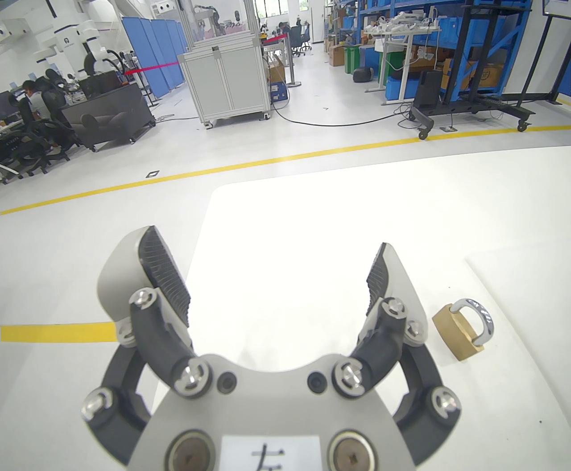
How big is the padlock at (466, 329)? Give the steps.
True span: about 4.5 cm
Edges: (453, 303), (479, 352)
Apparent span = sqrt((479 - 453)^2 + (352 - 303)^2) = 55 px
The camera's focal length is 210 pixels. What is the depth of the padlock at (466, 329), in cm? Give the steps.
Depth = focal length * true span / apparent span = 210 * 4.5 / 55 = 17.2 cm
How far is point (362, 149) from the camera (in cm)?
191.8
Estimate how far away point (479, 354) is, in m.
0.193
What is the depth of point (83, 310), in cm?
117.2
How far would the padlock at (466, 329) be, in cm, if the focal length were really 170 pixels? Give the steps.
Depth = focal length * true span / apparent span = 170 * 4.5 / 55 = 13.9 cm
